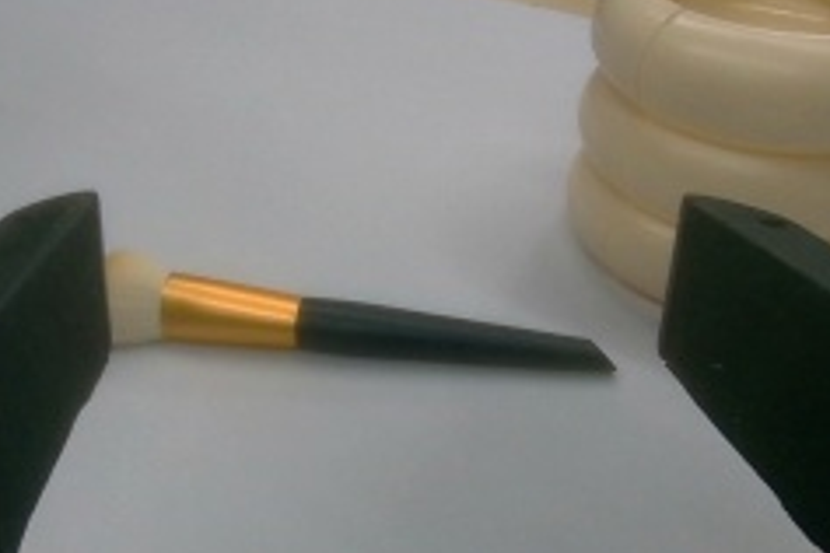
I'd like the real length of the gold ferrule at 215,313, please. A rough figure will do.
5 cm
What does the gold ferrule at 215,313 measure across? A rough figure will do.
2 cm
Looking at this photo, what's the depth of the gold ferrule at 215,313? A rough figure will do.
25 cm
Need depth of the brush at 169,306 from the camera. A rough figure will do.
25 cm
